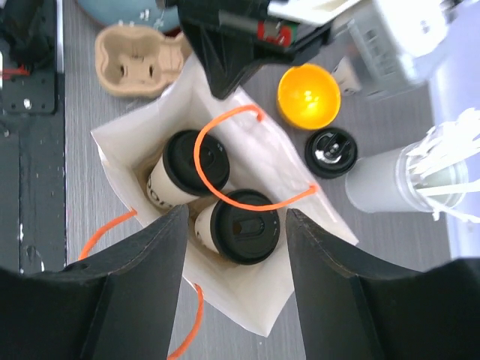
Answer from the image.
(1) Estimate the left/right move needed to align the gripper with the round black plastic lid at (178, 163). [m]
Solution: 0.069 metres left
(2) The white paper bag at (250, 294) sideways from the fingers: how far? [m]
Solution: 0.012 metres right
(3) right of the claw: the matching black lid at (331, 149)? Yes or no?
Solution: Yes
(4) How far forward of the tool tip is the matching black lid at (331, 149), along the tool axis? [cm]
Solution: 28.3 centimetres
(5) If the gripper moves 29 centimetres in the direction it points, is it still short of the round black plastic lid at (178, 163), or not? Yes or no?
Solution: No
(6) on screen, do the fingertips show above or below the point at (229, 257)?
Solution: Above
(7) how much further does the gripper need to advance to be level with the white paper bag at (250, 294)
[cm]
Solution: 1.8 centimetres
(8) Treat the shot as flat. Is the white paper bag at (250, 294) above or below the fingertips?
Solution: Below
